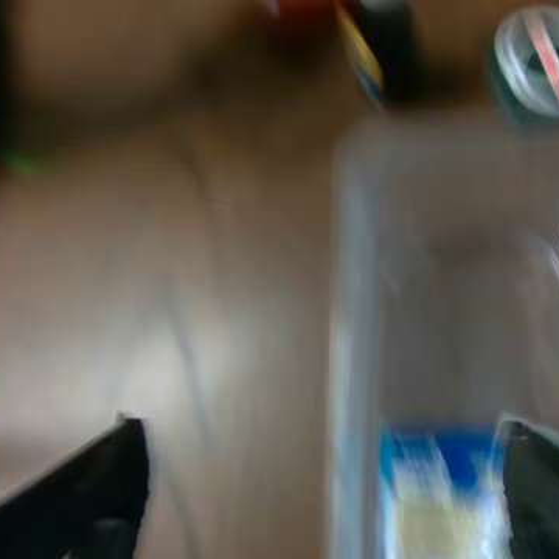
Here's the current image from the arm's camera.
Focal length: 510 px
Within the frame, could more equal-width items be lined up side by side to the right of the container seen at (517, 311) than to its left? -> no
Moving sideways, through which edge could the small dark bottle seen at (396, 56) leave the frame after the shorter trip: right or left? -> right
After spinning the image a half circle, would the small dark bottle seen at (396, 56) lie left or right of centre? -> left
